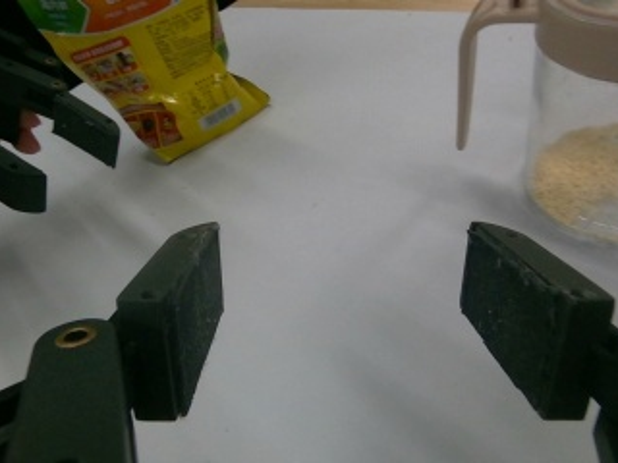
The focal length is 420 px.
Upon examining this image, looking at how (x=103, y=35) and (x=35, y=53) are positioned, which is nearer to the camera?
(x=35, y=53)

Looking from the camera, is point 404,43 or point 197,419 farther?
point 404,43

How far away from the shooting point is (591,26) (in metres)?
0.128

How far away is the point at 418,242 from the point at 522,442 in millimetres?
96

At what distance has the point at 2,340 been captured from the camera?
0.823ft

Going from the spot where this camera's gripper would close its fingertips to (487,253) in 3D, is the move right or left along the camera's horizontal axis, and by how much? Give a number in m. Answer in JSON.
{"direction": "right", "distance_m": 0.030}

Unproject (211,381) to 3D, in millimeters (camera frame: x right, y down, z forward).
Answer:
(-44, 68, 190)

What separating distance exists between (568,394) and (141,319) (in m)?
0.073

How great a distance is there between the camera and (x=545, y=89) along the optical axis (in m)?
0.160

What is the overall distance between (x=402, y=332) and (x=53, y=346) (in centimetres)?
14.0

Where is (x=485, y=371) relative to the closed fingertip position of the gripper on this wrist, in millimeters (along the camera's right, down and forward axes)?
(57, 46, 43)

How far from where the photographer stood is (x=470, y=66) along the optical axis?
0.585 ft

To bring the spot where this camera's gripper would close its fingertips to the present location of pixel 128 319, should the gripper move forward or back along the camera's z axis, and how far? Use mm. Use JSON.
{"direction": "back", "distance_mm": 45}

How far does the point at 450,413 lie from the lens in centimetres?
15.0

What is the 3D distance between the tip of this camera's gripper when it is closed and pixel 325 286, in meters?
0.095

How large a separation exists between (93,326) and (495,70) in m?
0.297

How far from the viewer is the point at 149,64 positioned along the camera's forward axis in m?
0.287

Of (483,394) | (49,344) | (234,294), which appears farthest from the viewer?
(234,294)

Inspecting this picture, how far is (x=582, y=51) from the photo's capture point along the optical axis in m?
0.134

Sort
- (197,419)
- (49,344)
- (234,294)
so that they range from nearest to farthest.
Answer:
1. (49,344)
2. (197,419)
3. (234,294)

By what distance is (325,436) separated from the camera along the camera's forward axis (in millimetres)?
158

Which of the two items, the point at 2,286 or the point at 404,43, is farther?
the point at 404,43

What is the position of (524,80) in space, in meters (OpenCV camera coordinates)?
(0.137, -0.097, 0.266)

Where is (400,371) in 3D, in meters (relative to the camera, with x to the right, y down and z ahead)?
(0.036, 0.055, 0.166)

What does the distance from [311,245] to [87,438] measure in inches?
7.14

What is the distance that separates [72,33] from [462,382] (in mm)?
301

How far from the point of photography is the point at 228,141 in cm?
32.6
